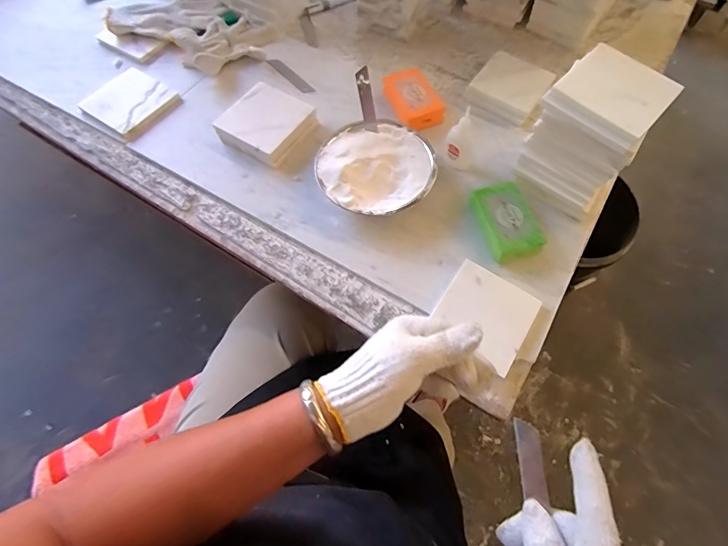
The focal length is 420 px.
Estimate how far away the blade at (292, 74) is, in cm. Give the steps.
Edge pixels: (270, 59), (310, 93)
Real span ≈ 8.5 cm
Span in pixels = √((310 - 270)² + (93 - 59)²) = 52 px
Distance = focal length × real span / span in pixels = 420 × 8.5 / 52 = 68.7 cm
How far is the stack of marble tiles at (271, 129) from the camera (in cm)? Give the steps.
Edge pixels: (292, 96), (239, 150)
Real span ≈ 10.8 cm
Span in pixels = √((292 - 239)² + (150 - 96)²) = 76 px
Distance = focal length × real span / span in pixels = 420 × 10.8 / 76 = 59.7 cm
